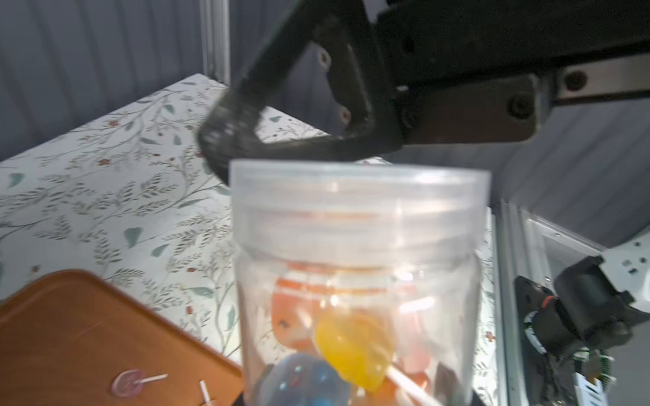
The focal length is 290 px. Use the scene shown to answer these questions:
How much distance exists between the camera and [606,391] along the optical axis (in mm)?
369

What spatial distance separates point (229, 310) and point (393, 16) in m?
0.334

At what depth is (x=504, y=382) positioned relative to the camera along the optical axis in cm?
35.3

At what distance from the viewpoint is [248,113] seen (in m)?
0.087

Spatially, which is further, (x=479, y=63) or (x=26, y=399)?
(x=26, y=399)

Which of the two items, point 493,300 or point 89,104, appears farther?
point 89,104

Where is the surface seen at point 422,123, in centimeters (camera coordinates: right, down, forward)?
(3.7, -2.8, 10.8)

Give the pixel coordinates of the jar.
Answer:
[356, 269]

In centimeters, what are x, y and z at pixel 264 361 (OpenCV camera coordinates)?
(-1.2, 3.1, 6.2)

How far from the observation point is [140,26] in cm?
53.2

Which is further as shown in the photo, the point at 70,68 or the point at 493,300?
the point at 70,68

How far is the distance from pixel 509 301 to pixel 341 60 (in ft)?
1.607

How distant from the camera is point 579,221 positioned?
1.907 feet

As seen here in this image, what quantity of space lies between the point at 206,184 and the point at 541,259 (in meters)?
0.619

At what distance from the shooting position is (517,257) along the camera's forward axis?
51.6 centimetres

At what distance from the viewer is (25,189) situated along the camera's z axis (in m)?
0.403

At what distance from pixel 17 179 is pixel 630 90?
0.576 metres

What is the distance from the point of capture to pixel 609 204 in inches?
21.19
